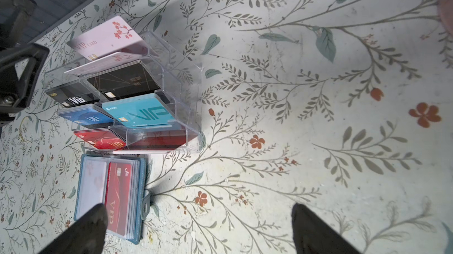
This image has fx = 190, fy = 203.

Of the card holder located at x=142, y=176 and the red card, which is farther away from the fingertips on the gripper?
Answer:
red card
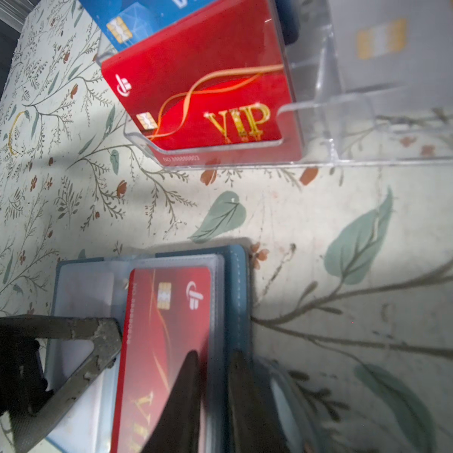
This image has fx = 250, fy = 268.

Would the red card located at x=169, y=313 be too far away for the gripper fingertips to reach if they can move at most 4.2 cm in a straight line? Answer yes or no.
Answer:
no
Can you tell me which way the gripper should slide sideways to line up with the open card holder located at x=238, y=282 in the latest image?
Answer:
right
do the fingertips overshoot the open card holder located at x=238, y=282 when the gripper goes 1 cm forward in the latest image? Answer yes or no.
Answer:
no
